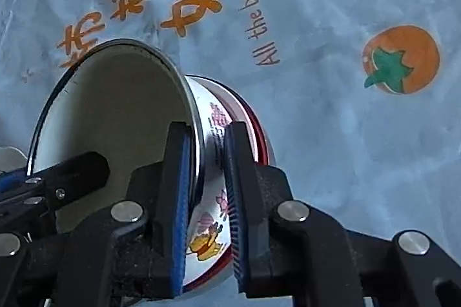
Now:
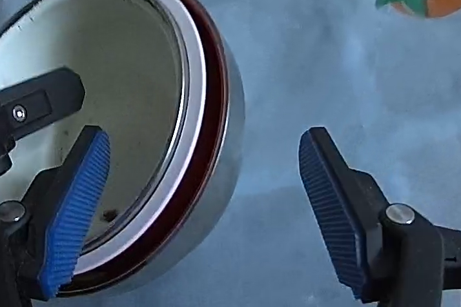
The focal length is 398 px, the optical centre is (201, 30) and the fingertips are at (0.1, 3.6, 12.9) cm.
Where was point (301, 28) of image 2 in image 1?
[311, 103]
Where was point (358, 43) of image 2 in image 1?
[352, 114]
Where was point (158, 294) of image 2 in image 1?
[213, 302]
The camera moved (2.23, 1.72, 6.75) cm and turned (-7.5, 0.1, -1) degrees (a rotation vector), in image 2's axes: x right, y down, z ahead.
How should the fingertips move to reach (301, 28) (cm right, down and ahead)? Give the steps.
Match in image 1: (311, 103)
Lens distortion: too large to triangulate
Depth by eye ≈ 18.5 cm
Right of the camera ≈ 4.8 cm
Down from the camera ≈ -0.1 cm
From the fingertips = (right, down, depth) − fingertips = (4.8, -0.1, 18.5) − (0.1, 3.6, 12.9) = (4.7, -3.7, 5.6) cm
Between the fingers? no
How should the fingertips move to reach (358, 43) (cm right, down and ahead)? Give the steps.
Match in image 1: (352, 114)
Lens distortion: too large to triangulate
Depth by eye ≈ 16.7 cm
Right of the camera ≈ 7.0 cm
Down from the camera ≈ 0.6 cm
From the fingertips = (right, down, depth) − fingertips = (7.0, 0.6, 16.7) − (0.1, 3.6, 12.9) = (6.9, -3.0, 3.8) cm
Between the fingers? no
